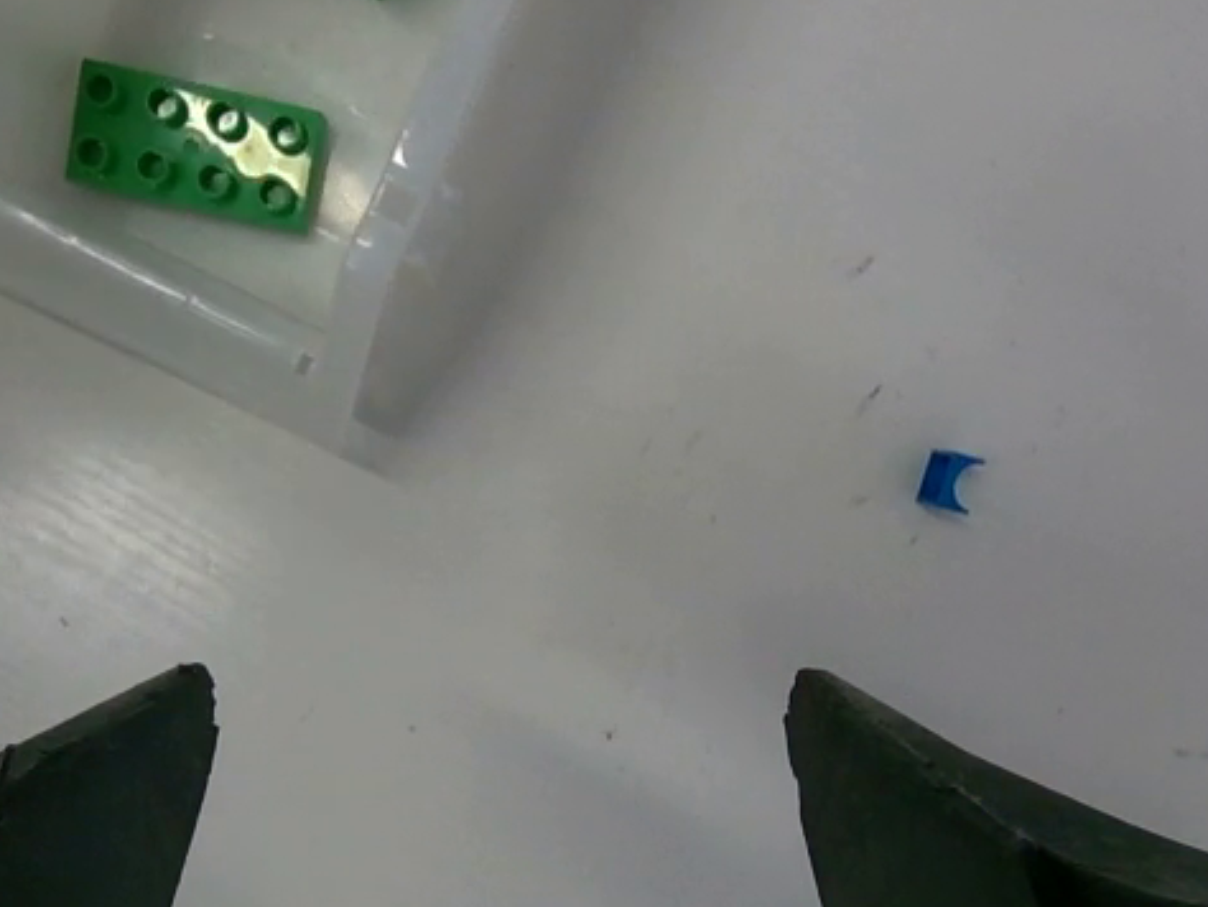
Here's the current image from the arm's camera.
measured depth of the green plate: 26.1 centimetres
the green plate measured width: 3.2 centimetres
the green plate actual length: 6.6 centimetres
